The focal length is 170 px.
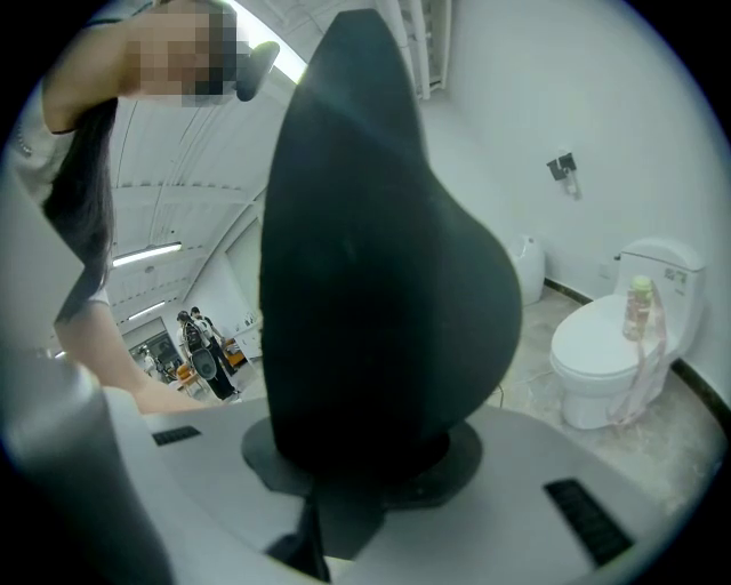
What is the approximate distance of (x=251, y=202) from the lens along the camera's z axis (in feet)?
7.76

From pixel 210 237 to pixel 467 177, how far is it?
4.47 meters

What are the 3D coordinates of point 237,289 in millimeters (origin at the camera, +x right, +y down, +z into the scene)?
(-2794, -112, 3194)

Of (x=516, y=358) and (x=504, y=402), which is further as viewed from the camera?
(x=516, y=358)

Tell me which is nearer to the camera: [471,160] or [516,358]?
[516,358]

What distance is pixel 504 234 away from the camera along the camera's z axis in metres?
1.58

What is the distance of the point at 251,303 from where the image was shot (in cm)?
332.3

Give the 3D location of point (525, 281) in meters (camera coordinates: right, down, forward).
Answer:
(1.348, -0.112, 1.156)

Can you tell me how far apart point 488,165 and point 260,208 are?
330.5cm

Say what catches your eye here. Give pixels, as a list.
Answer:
- black nozzle (366, 287)

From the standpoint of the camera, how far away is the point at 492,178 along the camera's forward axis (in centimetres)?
141.2

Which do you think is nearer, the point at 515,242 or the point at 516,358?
the point at 516,358

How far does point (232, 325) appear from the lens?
3.50 metres

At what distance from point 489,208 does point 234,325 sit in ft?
16.90

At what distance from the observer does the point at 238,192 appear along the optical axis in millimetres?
2101

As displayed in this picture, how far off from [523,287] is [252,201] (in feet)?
12.35

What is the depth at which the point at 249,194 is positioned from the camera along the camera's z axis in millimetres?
2273

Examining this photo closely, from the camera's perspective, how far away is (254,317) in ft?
10.95
